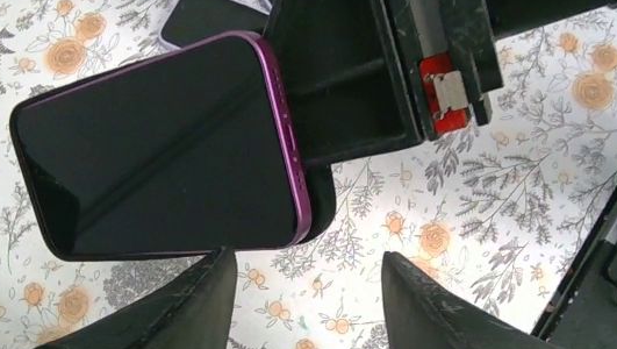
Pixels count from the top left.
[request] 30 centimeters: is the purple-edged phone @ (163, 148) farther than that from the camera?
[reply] no
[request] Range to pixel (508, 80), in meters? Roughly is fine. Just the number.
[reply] 0.50
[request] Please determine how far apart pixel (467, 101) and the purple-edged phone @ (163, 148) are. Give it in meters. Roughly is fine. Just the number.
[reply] 0.11
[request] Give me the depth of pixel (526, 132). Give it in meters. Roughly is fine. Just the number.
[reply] 0.48
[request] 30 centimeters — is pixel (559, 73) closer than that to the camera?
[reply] no
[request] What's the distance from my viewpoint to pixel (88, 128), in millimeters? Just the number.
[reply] 195
